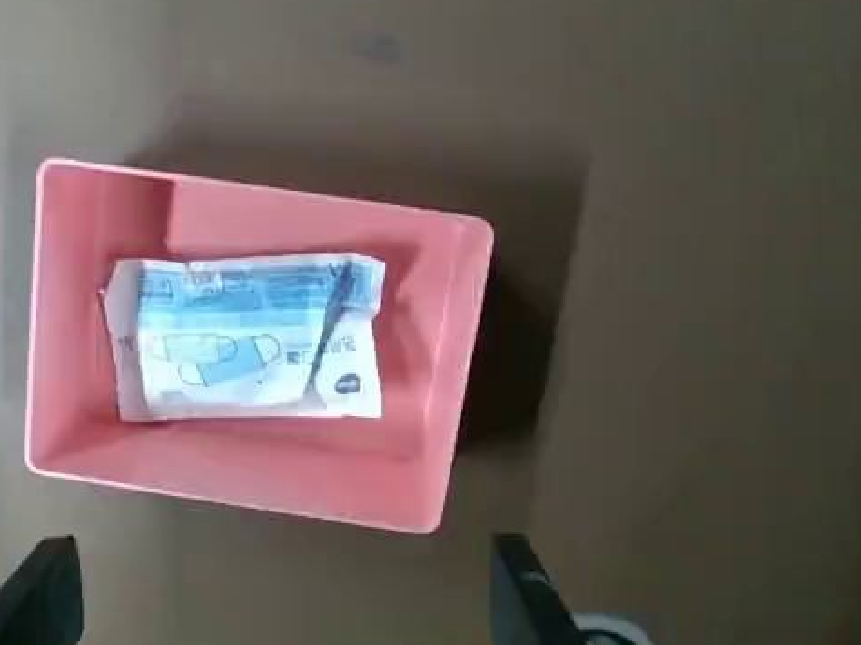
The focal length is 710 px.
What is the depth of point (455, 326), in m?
0.558
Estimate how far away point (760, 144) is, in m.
0.552
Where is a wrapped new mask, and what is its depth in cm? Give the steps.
Pixel: (246, 340)
Edge pixels: (112, 338), (373, 334)
Size in the image = √((373 - 112)² + (338 - 334)²) = 261 px
Real size ≈ 22.3 cm
Distance = focal length × real size / size in the image = 710 × 22.3 / 261 = 60.7 cm
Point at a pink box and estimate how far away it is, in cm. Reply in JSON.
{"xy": [238, 484], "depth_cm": 55.5}
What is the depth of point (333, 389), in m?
0.583
